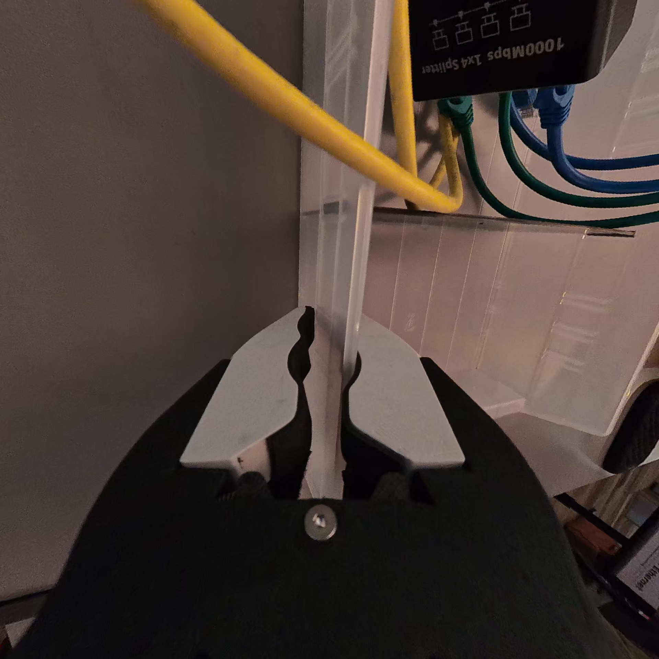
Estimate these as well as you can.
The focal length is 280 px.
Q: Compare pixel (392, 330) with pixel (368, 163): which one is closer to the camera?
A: pixel (368, 163)
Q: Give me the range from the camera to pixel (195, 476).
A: 6.1 cm
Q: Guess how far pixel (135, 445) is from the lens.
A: 6.7 cm
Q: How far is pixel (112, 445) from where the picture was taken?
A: 17.0 cm
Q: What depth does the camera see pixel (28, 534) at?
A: 16.9 cm
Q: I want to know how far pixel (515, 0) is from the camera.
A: 9.9 cm
